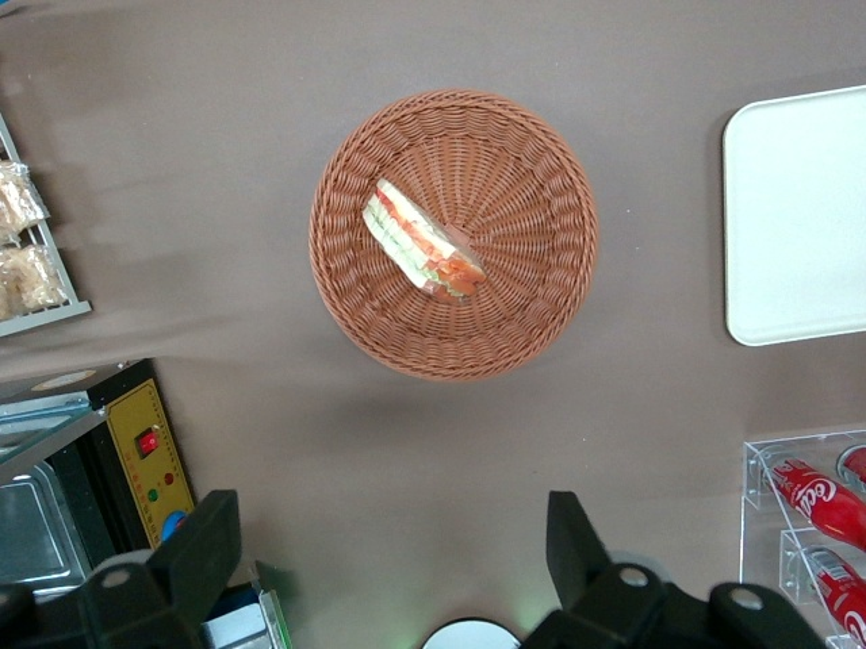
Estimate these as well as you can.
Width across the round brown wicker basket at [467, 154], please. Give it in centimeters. 28.9 centimeters.
